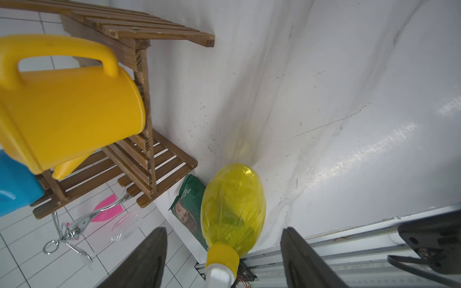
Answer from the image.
Prompt: How far left/right, up/down and in/out from the fingertips is the yellow watering can?
Response: left by 0.152 m; up by 0.044 m; forward by 0.091 m

